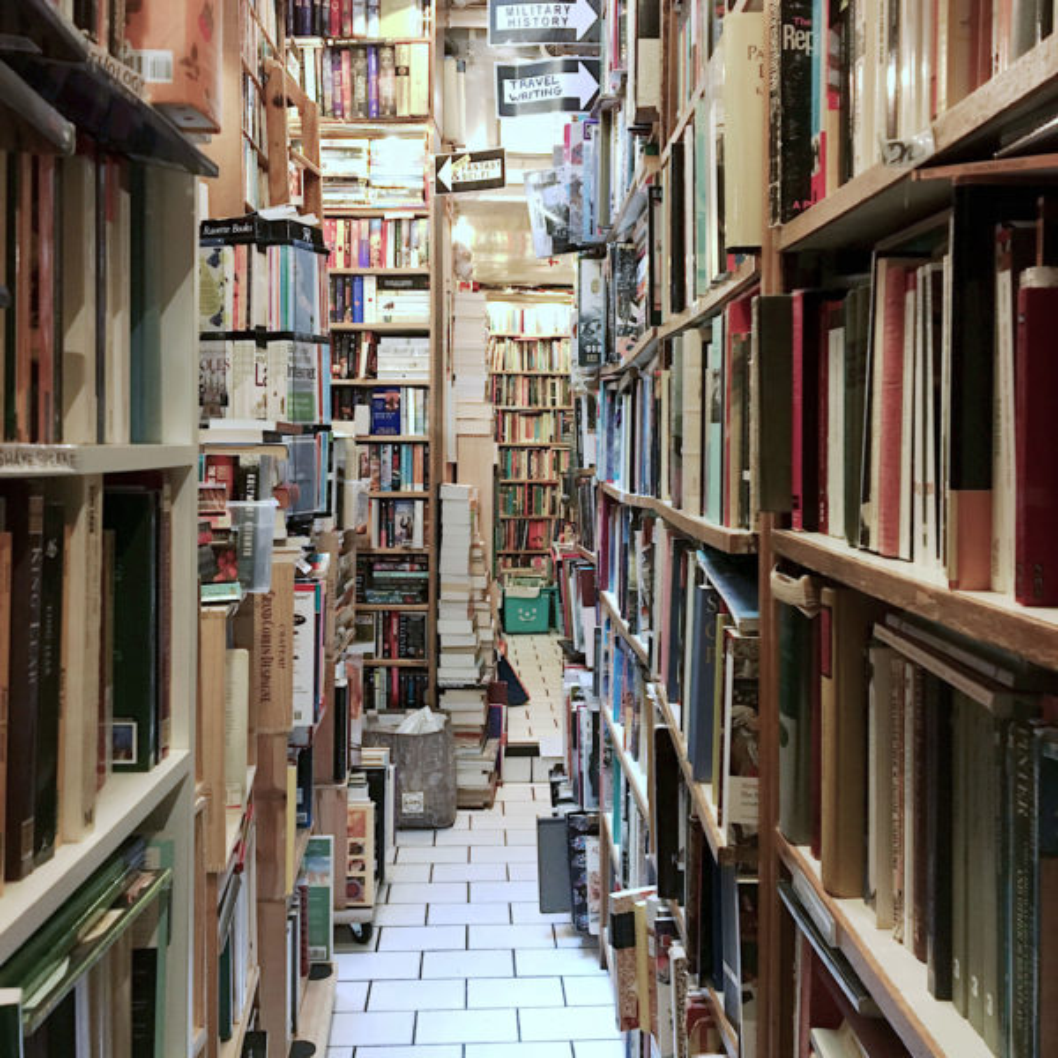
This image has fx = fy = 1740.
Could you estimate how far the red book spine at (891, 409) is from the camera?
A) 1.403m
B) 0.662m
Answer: A
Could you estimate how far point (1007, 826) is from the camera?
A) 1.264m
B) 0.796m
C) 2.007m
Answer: A
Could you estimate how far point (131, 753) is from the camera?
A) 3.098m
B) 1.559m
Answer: B
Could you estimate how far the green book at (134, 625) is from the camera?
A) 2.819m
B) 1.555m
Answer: B
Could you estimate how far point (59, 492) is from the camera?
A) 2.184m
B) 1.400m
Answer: B
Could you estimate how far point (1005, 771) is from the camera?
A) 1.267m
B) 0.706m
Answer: A
